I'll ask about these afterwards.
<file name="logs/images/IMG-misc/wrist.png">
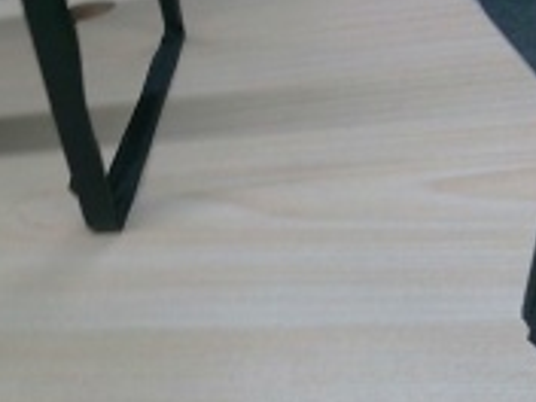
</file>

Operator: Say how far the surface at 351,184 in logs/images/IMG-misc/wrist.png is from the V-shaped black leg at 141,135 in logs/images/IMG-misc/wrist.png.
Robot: 9.6 cm
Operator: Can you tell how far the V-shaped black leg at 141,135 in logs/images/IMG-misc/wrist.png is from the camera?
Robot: 28.7 cm
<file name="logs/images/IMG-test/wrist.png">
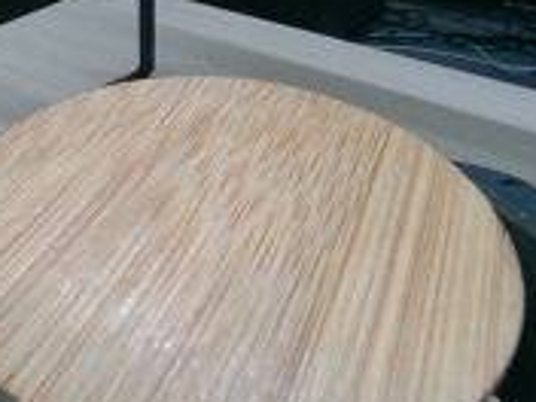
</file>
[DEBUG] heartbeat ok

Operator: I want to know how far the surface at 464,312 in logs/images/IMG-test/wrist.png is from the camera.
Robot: 6.6 cm
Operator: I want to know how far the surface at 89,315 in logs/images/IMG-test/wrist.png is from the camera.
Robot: 5.8 cm
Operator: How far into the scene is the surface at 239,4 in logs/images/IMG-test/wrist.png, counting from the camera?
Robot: 189.1 cm
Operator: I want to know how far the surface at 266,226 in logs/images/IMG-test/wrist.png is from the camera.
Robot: 7.0 cm
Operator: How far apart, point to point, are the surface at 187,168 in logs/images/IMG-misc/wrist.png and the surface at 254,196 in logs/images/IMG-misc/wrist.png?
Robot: 3.6 cm
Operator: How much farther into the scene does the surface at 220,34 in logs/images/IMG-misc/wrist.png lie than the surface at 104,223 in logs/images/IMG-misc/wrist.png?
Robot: 16.2 cm
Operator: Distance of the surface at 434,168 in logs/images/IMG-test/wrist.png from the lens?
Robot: 8.2 cm
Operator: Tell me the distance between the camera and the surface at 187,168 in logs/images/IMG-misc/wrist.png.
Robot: 26.8 cm
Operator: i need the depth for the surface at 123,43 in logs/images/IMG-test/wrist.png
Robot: 58.5 cm
